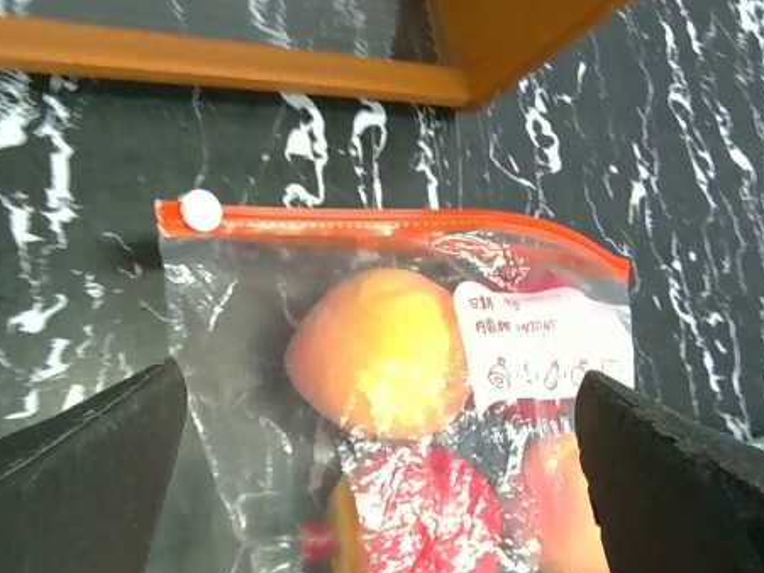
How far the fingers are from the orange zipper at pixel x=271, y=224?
13.4 centimetres.
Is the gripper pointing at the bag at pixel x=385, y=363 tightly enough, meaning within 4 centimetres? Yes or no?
No.
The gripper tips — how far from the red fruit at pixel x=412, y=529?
12.9 centimetres.
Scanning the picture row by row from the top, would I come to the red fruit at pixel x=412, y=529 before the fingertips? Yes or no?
No.
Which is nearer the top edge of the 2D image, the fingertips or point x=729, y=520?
The fingertips.
